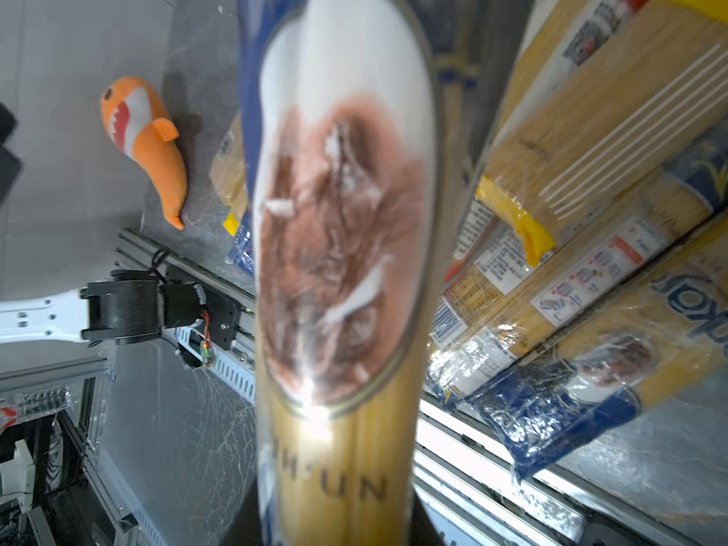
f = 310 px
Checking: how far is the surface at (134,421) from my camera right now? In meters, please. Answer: About 0.566 metres
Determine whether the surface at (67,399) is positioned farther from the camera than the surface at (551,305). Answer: Yes
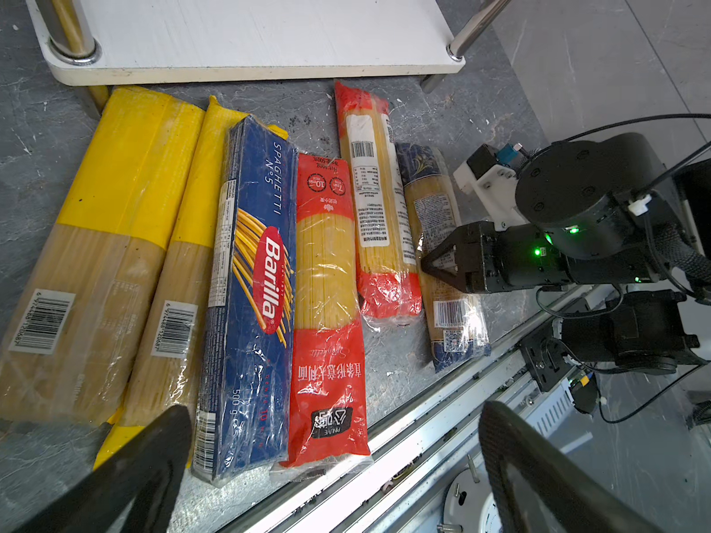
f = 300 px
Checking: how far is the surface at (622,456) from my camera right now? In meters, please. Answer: About 0.489 metres
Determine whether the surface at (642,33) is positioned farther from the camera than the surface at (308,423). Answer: Yes
